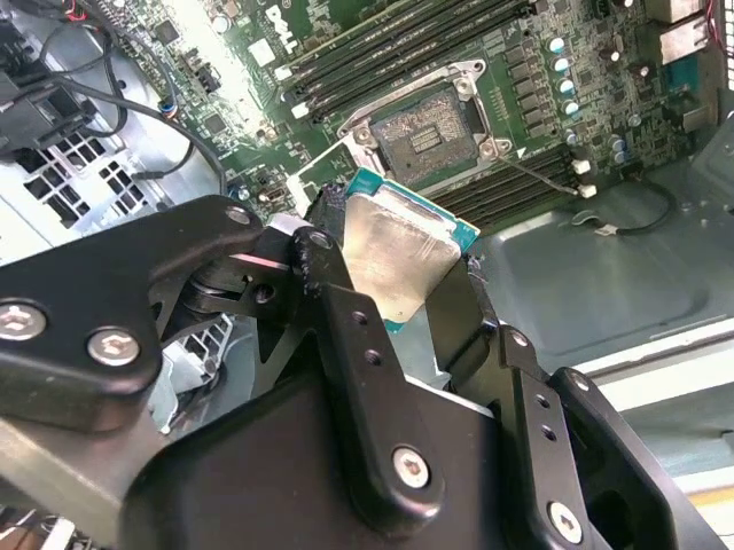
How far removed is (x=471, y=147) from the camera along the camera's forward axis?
0.305 m

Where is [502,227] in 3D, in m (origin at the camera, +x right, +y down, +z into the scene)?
(0.104, -0.034, 0.343)

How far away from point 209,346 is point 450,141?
0.231 metres

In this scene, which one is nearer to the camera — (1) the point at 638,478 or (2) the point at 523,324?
(1) the point at 638,478

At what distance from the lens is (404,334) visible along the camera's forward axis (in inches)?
12.23

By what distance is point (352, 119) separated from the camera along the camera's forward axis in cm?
29.8

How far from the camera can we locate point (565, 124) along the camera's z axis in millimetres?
298

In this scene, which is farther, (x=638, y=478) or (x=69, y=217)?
(x=69, y=217)

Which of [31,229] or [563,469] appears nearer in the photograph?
[563,469]

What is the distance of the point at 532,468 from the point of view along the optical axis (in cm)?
7.4

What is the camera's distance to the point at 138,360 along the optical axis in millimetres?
61

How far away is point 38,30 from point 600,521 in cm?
35.4

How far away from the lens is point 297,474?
0.061 metres

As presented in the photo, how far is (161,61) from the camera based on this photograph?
0.277 metres

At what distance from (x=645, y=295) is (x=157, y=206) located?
33.4 cm

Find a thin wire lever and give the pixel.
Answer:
(551, 182)

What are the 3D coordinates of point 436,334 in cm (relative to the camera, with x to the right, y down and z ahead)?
(2.3, 1.9, 14.5)

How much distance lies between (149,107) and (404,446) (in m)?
0.310
